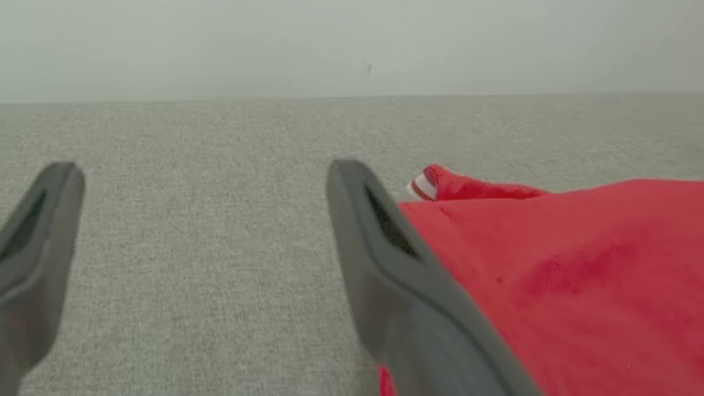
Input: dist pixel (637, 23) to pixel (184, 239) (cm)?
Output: 68.2 cm
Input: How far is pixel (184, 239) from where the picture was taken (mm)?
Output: 285 mm
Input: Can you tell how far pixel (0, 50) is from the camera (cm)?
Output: 57.5 cm
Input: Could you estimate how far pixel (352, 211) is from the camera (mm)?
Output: 93 mm
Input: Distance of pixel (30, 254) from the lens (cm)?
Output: 8.0 cm
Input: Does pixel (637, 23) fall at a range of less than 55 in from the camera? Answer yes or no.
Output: yes
